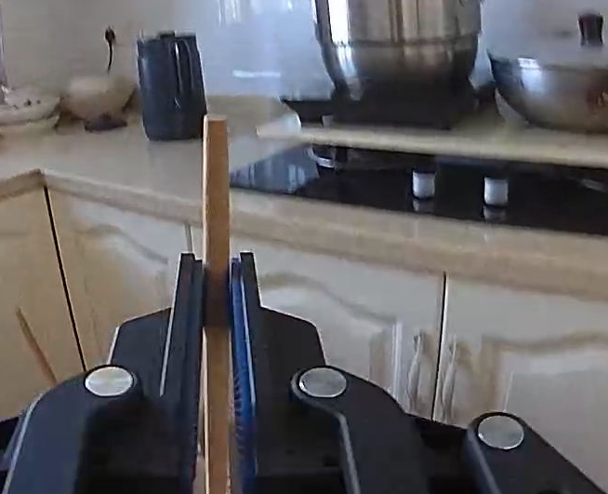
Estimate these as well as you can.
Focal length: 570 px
The distance between the lens and the spot at (309, 316) is 78.7cm.
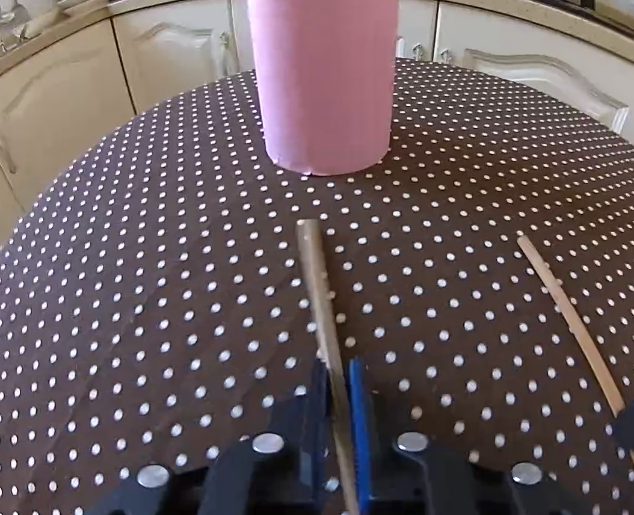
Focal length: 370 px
The distance between the lens and the spot at (134, 55) is 79.1cm.
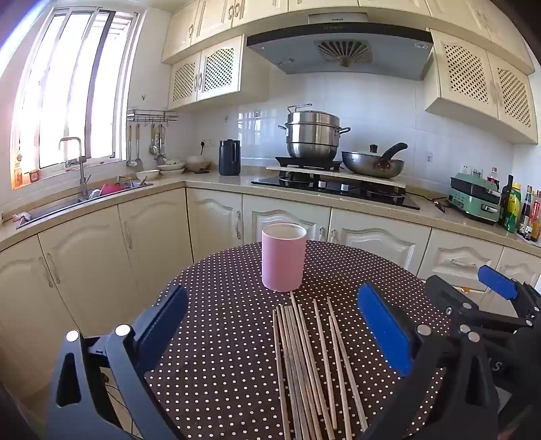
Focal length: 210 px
The distance between the lens and the spot at (322, 266) is 46.8cm.
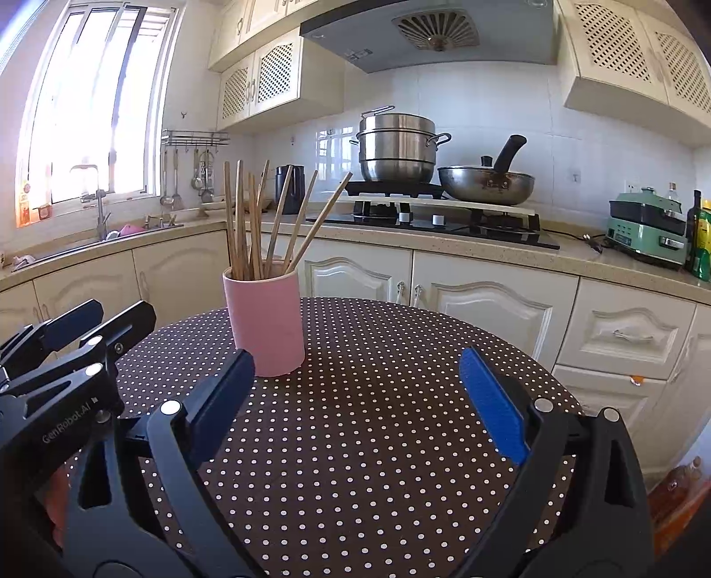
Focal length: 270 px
The distance between the lens and the spot at (277, 297) is 25.6cm.
